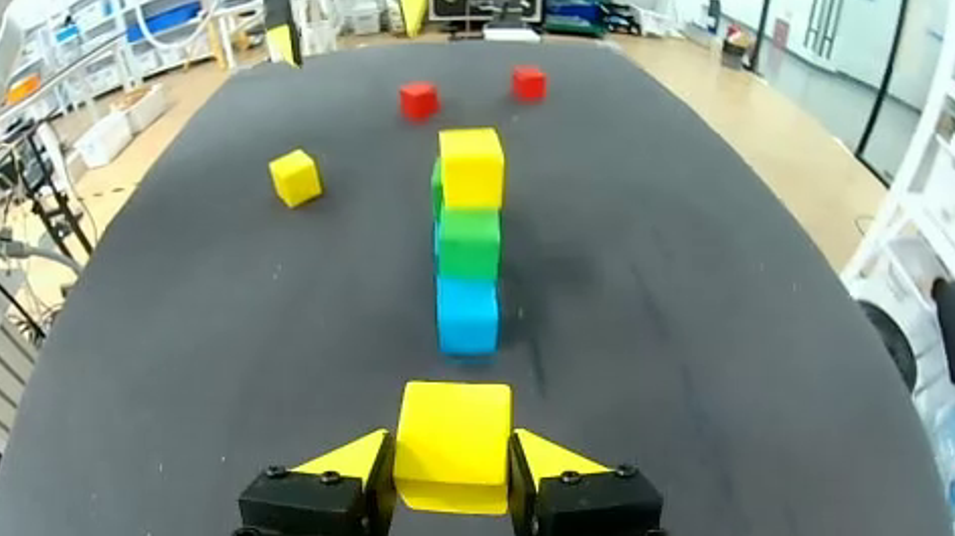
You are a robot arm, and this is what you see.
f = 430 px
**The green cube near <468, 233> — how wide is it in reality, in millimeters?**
about 31 millimeters

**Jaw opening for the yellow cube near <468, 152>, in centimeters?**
about 3.0 centimeters

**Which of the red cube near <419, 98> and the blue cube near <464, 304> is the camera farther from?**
the red cube

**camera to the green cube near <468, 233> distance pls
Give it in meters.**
about 0.209 meters

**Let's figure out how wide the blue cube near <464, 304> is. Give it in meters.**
about 0.030 meters

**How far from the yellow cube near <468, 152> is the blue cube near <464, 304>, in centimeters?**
about 7.6 centimeters

